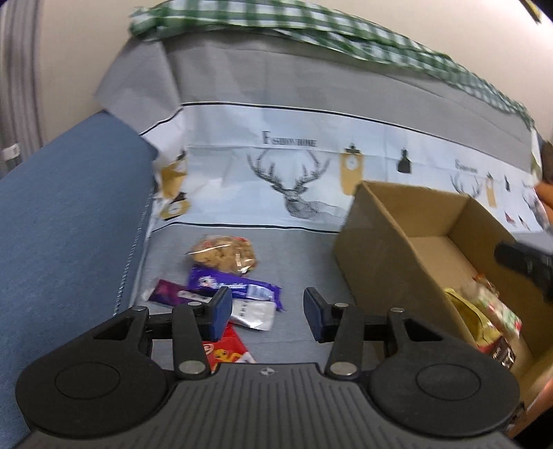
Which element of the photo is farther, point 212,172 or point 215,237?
point 212,172

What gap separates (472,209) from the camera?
1.255 feet

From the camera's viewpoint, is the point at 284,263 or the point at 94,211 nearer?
the point at 94,211

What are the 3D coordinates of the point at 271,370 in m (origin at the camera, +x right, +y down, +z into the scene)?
(0.001, 0.036, 0.060)

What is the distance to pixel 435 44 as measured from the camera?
0.572 metres

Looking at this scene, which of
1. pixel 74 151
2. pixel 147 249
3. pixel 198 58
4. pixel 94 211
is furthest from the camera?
pixel 198 58

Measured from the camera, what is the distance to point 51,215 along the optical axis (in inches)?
6.27

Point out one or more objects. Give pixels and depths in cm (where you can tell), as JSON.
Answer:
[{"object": "purple bar", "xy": [235, 286]}, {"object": "cardboard box", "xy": [373, 255], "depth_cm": 29.8}, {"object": "silver packet", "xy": [254, 314], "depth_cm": 28.0}, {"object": "red packet", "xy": [226, 352], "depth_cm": 24.5}, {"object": "printed deer cover", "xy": [297, 186], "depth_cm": 55.3}, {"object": "blue armrest", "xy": [65, 221], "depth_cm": 17.0}]

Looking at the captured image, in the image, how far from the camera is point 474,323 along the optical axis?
25.4 cm

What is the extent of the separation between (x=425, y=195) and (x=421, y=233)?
94mm

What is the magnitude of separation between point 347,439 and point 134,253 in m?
0.343

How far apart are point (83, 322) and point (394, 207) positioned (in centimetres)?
42.6

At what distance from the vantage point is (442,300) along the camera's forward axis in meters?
0.181

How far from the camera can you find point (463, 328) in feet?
0.506

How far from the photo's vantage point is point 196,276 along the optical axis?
1.004 feet

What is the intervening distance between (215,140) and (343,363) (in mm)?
495

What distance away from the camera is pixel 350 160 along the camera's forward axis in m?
0.572

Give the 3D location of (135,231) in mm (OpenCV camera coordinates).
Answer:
(-185, 0, 322)
